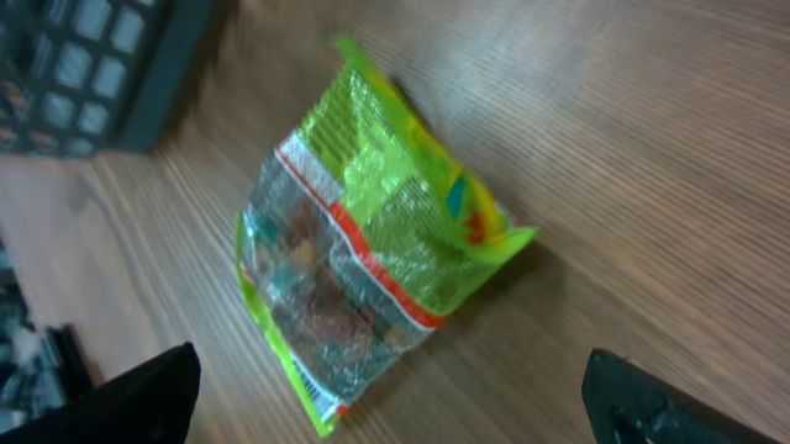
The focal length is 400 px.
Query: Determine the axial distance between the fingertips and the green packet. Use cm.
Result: 9.9 centimetres
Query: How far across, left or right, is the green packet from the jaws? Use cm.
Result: left: 0.6 centimetres
